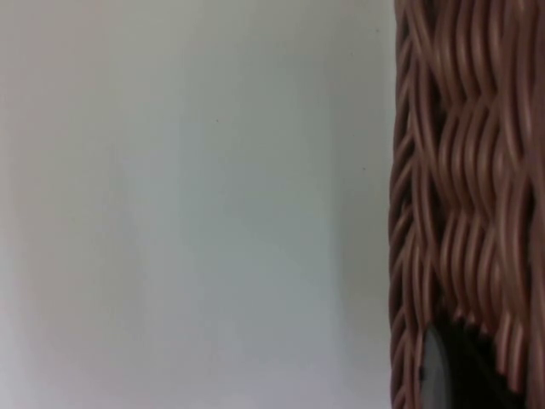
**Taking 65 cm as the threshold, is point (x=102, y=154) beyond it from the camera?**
no

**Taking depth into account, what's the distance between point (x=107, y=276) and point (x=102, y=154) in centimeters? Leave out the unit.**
6.1

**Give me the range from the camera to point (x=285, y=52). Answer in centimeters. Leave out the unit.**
30.1

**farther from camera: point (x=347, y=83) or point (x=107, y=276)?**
point (x=347, y=83)

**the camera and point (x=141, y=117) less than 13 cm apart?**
no

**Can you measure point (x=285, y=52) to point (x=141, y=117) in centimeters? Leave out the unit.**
9.2

